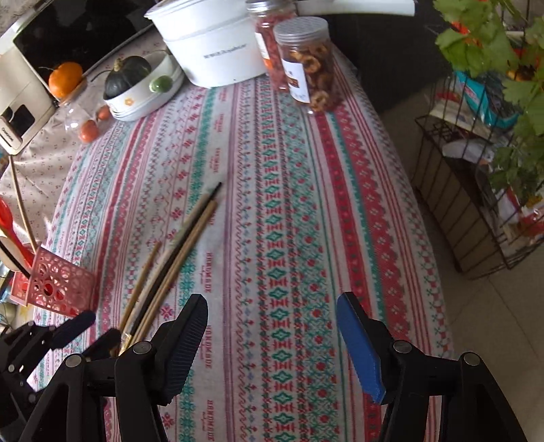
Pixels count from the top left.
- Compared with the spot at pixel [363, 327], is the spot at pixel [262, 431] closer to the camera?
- no
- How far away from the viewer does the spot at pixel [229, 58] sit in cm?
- Close to 30.8 cm.
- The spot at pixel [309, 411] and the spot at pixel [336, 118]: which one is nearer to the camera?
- The spot at pixel [309, 411] is closer.
